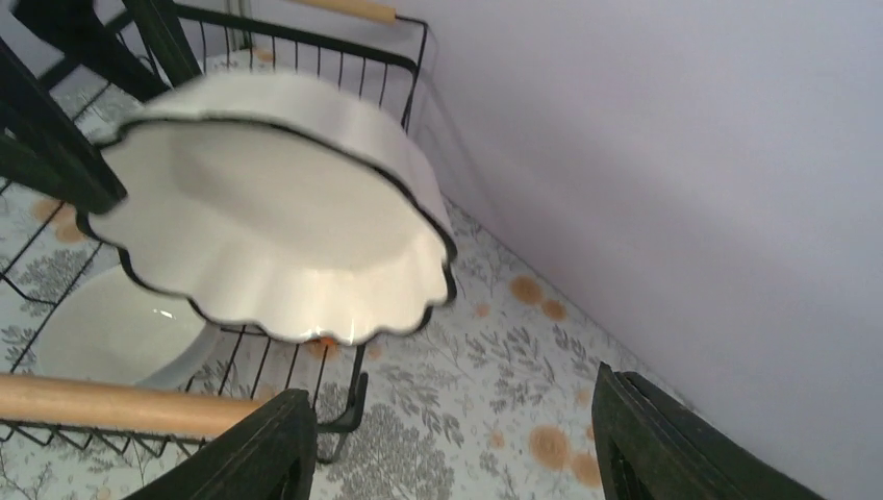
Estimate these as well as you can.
> What's the sideways correction so the jaws line up with the scallop-edged ceramic bowl at column 277, row 223?
To be in line with the scallop-edged ceramic bowl at column 277, row 223, the fingertips should slide 8.2 cm left.
> The distance from the gripper fingertips to the white bowl at column 127, row 335 is what?
The white bowl at column 127, row 335 lies roughly 36.4 cm from the fingertips.
> What advance is still needed to bring the fingertips level with the scallop-edged ceramic bowl at column 277, row 223?
The forward distance from the fingertips along the approach axis to the scallop-edged ceramic bowl at column 277, row 223 is 11.9 cm.
